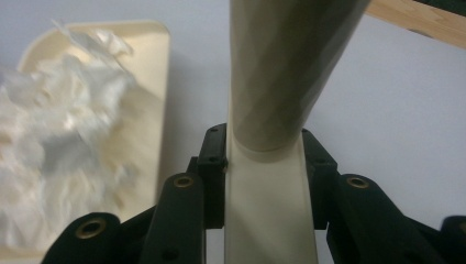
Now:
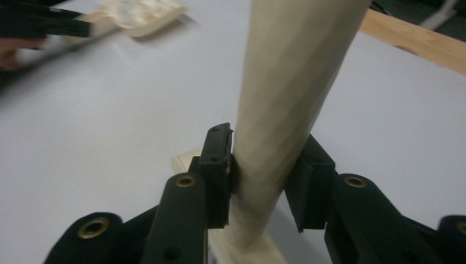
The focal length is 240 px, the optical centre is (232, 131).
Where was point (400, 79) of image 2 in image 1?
[440, 76]
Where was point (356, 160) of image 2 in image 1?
[441, 195]
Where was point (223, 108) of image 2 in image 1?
hidden
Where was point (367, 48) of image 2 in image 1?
[390, 39]
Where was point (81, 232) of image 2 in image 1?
on the gripper
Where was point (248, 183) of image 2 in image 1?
moved
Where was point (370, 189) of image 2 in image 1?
on the gripper
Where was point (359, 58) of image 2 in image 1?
[387, 54]
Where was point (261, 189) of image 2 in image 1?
moved
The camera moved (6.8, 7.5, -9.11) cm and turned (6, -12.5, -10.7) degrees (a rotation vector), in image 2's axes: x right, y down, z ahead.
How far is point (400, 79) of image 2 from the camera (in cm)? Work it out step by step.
In image 1: (440, 76)
Lens distortion: small
Without the rotation = (440, 76) rotated by (-6, 12.5, 10.7) degrees = (558, 146)
Parallax in x = 558 - 400 = 158 px
Pixels from centre = 558 - 232 = 326 px
Depth = (focal length · move right - pixels from centre · move ahead) / parallax = (240 · 6.8 - 326 · (-9.11)) / 158 = (1632 - (-2969.86)) / 158 = 4601.86 / 158 = 29.1 cm
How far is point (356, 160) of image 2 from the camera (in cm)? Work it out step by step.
In image 1: (441, 195)
Lens distortion: small
Without the rotation = (441, 195) rotated by (-6, 12.5, 10.7) degrees = (547, 301)
Parallax in x = 547 - 356 = 191 px
Pixels from centre = 547 - 232 = 315 px
Depth = (focal length · move right - pixels from centre · move ahead) / parallax = (240 · 6.8 - 315 · (-9.11)) / 191 = (1632 - (-2869.65)) / 191 = 4501.65 / 191 = 23.6 cm
